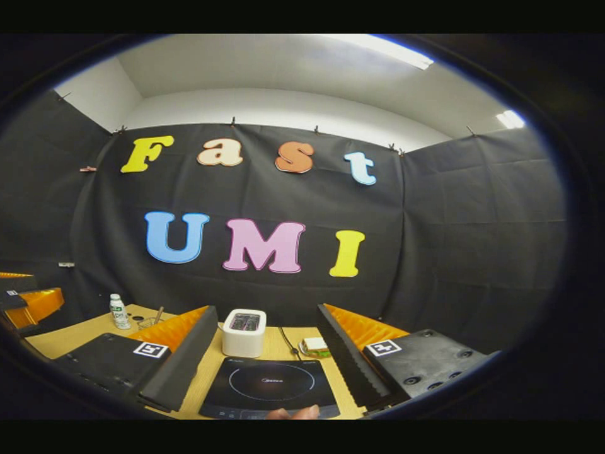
Can you tell how far point 137,231 is from the camera?
Answer: Maybe 25.4 inches.
Can you tell how far point 304,268 is from the camera?
Answer: Maybe 32.0 inches.
Can you tell how far point 295,189 is from the camera?
Answer: Maybe 32.9 inches.
